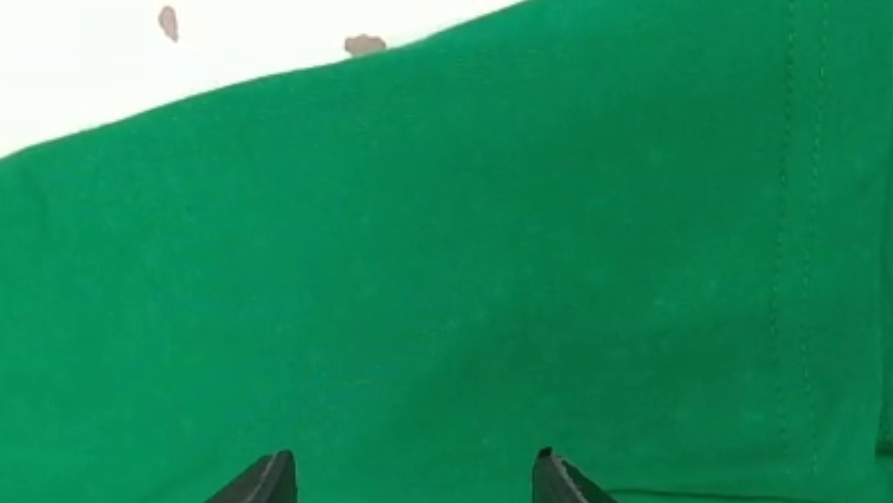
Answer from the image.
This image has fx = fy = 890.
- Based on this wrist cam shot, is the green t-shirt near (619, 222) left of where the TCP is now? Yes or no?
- no
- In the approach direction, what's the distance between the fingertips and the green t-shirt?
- 70 millimetres
